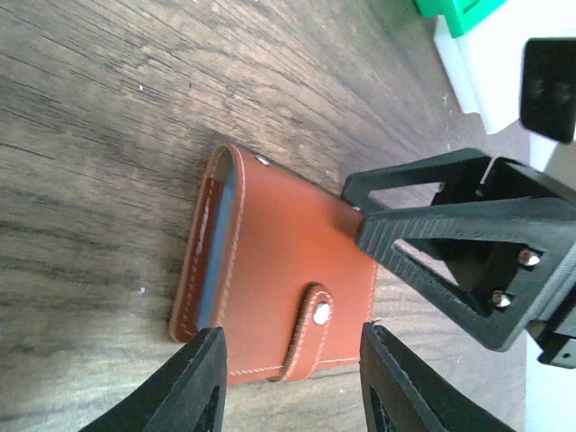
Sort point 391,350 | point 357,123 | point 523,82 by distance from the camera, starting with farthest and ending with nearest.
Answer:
point 357,123
point 523,82
point 391,350

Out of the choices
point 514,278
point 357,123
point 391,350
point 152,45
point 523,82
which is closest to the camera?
point 391,350

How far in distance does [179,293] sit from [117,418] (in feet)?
0.213

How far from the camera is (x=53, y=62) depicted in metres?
0.093

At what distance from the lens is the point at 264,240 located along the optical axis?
0.121 metres

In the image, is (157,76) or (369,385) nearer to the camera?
(369,385)

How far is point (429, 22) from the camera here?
0.304 metres

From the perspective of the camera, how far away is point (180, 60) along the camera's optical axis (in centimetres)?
12.2

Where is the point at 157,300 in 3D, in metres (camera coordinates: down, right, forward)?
(0.026, -0.044, 0.114)

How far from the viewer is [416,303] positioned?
0.887ft

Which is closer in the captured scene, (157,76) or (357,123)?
(157,76)

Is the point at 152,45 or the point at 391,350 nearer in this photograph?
the point at 391,350

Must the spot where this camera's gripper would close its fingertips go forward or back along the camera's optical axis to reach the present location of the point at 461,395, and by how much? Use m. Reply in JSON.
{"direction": "back", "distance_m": 0.037}

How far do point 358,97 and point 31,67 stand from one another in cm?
16.6

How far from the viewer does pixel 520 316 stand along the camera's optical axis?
13.8cm

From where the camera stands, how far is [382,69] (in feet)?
0.777

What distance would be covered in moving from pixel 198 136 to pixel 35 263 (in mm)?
64

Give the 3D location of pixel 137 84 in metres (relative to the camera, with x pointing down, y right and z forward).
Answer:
(-0.043, -0.049, 0.110)

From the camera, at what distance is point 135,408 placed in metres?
0.056

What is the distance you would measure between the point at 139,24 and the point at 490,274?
6.40 inches

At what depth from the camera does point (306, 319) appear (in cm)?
13.2

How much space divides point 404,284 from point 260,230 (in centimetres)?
17.0

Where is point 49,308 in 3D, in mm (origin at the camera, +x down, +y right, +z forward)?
(23, -64, 92)

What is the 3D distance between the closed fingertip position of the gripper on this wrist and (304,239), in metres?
0.049

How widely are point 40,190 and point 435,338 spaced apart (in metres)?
0.303

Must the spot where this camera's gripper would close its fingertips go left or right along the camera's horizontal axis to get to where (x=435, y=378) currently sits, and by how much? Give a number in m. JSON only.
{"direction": "right", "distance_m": 0.026}

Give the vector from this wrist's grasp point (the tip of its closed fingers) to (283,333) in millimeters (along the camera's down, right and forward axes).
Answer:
(7, -3, 33)
